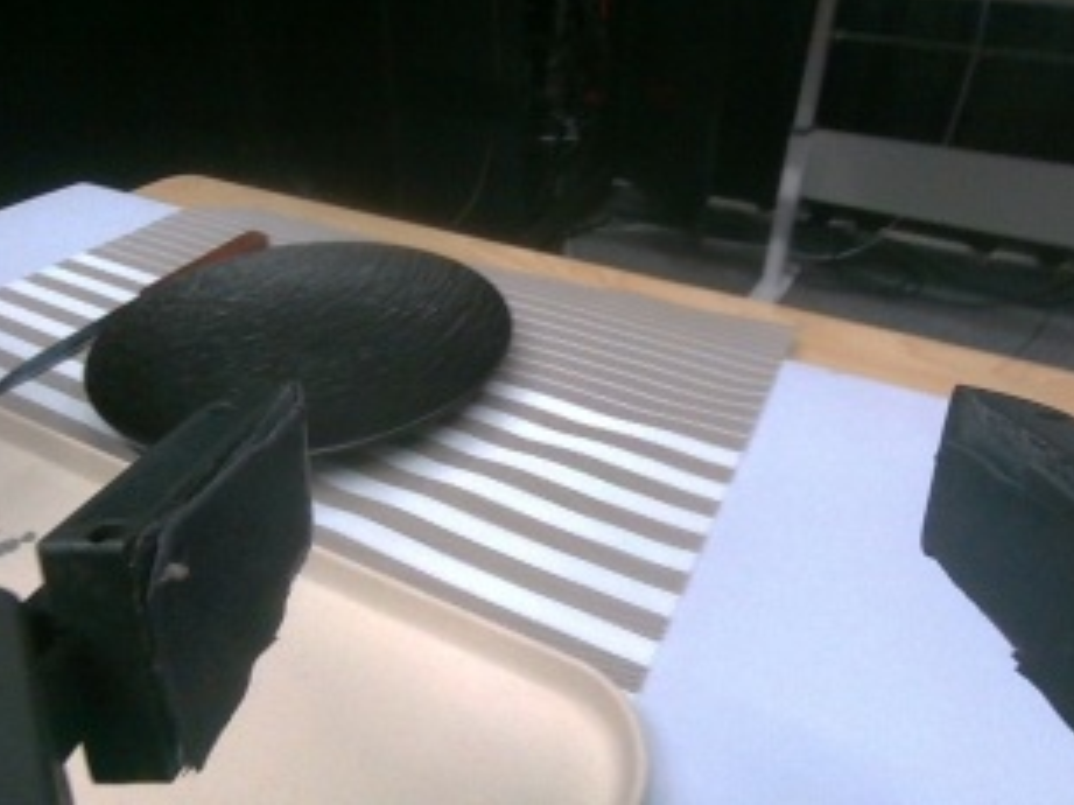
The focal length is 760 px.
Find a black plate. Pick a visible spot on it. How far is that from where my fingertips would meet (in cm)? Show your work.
Where the fingertips would meet: pixel (600, 443), depth ≈ 11.2 cm
Black plate: pixel (365, 320), depth ≈ 42.6 cm
Ahead = object depth - fingertip depth = 42.6 - 11.2 = 31.4 cm
Right of the fingertips ≈ -10.6 cm
Down from the fingertips ≈ -4.6 cm
Straight-line distance = √(ahead² + right² + down²) = √(31.4² + (-10.6)² + (-4.6)²) = 33.5 cm
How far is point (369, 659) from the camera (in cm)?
25.3
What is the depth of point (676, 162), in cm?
177.0
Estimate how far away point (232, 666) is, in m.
0.075
